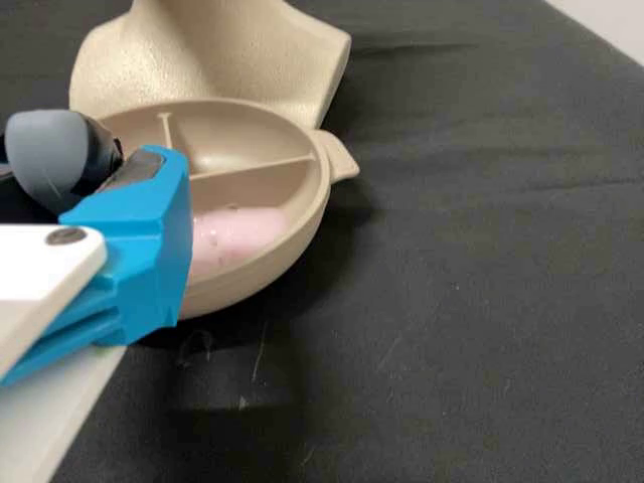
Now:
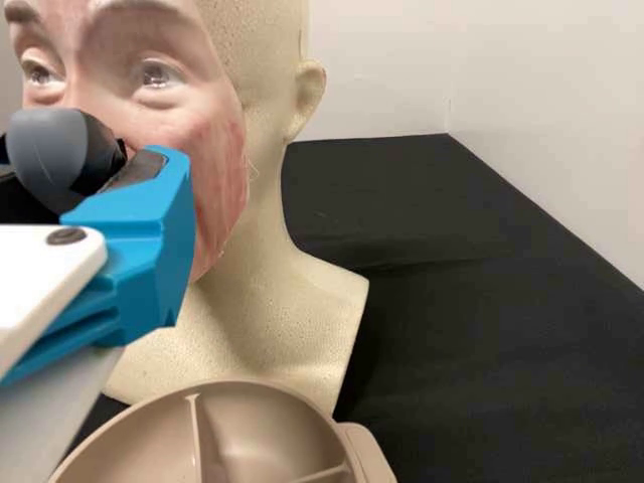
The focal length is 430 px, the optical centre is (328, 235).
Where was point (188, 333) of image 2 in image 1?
[159, 64]
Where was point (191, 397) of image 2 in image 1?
[163, 116]
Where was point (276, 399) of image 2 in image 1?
[249, 118]
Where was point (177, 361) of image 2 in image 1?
[150, 94]
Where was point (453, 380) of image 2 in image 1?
[429, 132]
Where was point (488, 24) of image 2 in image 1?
out of view
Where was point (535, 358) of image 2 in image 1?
[515, 116]
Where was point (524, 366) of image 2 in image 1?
[502, 122]
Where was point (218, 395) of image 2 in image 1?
[191, 116]
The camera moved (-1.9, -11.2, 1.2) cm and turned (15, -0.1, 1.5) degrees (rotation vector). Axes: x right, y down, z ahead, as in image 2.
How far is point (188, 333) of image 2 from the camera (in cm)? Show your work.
Same point in image 1: (159, 64)
Lens distortion: small
Without the rotation = (159, 64) rotated by (-15, 0.1, -1.5) degrees = (168, 189)
Parallax in y = 189 - 333 = -144 px
Pixels from centre = 189 - 235 = -46 px
Depth = (focal length · move down - pixels from centre · move ahead) / parallax = (430 · (-11.2) - (-46) · 1.2) / (-144) = (-4816 - (-55.2)) / (-144) = -4760.8 / (-144) = 33.1 cm
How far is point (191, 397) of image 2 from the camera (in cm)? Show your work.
Same point in image 1: (163, 116)
Lens distortion: small
Without the rotation = (163, 116) rotated by (-15, 0.1, -1.5) degrees = (168, 236)
Parallax in y = 236 - 397 = -161 px
Pixels from centre = 236 - 235 = 1 px
Depth = (focal length · move down - pixels from centre · move ahead) / parallax = (430 · (-11.2) - 1 · 1.2) / (-161) = (-4816 - 1.2) / (-161) = -4817.2 / (-161) = 29.9 cm
